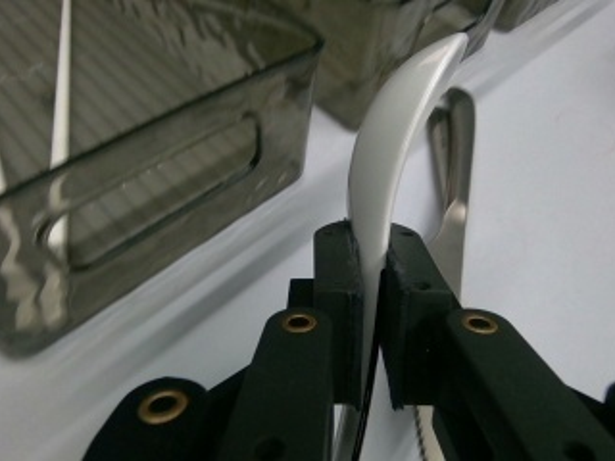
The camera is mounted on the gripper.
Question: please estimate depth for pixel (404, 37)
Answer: 21 cm

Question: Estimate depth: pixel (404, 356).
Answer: 8 cm

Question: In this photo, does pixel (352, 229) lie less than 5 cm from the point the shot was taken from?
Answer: nope

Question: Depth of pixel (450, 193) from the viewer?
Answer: 21 cm

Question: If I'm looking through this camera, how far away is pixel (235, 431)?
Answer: 5 cm

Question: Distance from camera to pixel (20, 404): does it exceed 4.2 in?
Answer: yep

